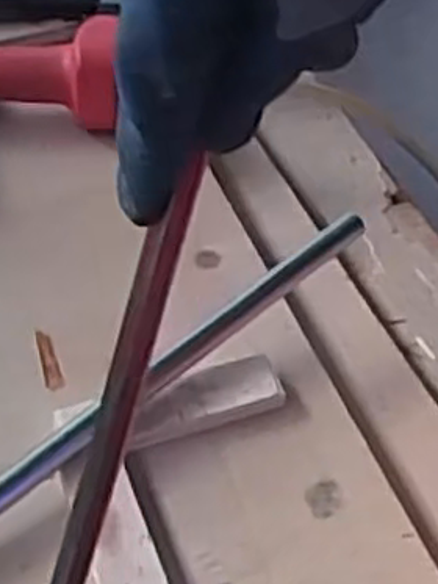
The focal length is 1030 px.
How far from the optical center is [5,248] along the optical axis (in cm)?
62.5

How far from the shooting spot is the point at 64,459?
1.627 feet

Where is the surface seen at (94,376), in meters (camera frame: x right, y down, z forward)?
(-0.068, 0.046, 0.557)

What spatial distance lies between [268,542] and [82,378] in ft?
0.448

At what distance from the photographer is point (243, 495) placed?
1.686 feet

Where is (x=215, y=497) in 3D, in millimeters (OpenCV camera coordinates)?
(-2, 102, 512)

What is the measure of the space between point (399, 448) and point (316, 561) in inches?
3.76

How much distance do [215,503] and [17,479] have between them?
9.8 centimetres

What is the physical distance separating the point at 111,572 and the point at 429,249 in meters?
0.342

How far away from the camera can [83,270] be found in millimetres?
608

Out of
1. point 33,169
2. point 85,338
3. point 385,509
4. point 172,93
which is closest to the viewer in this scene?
point 172,93

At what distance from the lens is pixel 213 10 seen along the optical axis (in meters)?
0.250

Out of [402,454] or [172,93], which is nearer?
[172,93]

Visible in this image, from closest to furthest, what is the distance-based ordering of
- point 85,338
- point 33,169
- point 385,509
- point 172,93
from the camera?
point 172,93 → point 385,509 → point 85,338 → point 33,169

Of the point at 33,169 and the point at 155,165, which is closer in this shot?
the point at 155,165

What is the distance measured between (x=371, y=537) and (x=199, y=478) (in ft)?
0.290

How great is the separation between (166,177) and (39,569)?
0.260m

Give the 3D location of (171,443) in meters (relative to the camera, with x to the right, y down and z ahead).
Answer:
(-0.025, 0.077, 0.525)

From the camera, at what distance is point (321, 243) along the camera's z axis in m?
0.576

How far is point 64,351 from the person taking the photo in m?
0.568

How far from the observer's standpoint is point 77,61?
2.148 ft

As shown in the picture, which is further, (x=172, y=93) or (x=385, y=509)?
(x=385, y=509)

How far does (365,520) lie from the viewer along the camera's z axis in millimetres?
509
